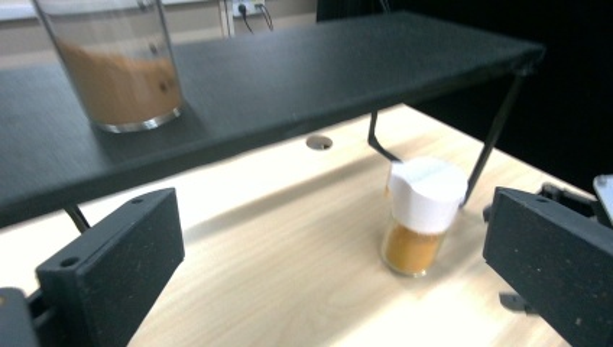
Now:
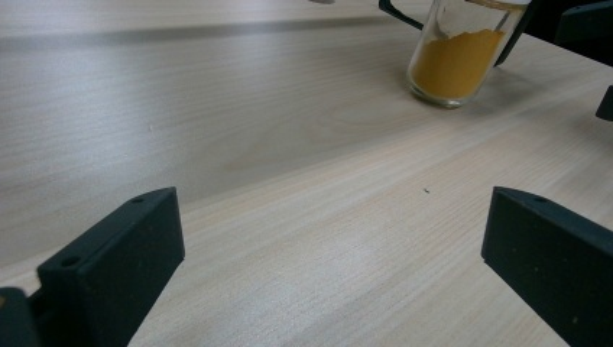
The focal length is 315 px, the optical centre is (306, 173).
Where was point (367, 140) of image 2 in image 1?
[351, 324]
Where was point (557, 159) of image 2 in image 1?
[492, 321]
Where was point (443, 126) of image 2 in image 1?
[407, 297]
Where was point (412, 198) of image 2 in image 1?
out of view
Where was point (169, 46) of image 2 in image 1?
[215, 242]
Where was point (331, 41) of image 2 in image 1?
[328, 206]
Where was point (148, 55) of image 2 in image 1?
[202, 256]
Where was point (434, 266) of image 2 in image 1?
out of view
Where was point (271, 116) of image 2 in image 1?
[286, 309]
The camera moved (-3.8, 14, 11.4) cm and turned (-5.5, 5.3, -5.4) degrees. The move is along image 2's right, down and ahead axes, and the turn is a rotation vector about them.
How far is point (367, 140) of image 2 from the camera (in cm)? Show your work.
In image 1: (351, 324)
Lens distortion: small
Without the rotation = (351, 324) rotated by (5.5, -5.3, 5.4) degrees = (308, 290)
Shift in y = 290 − 140 = 150 px
Pixels from centre = 290 − 173 = 117 px
Depth = (focal length × move down − pixels from centre × move ahead) / shift = (315 × 14 − 117 × 11.4) / 150 = (4410 − 1333.8) / 150 = 3076.2 / 150 = 20.5 cm
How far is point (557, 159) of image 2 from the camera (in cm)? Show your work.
In image 1: (492, 321)
Lens distortion: small
Without the rotation = (492, 321) rotated by (5.5, -5.3, 5.4) degrees = (436, 294)
Shift in y = 294 − 159 = 135 px
Pixels from centre = 294 − 173 = 121 px
Depth = (focal length × move down − pixels from centre × move ahead) / shift = (315 × 14 − 121 × 11.4) / 135 = (4410 − 1379.4) / 135 = 3030.6 / 135 = 22.4 cm
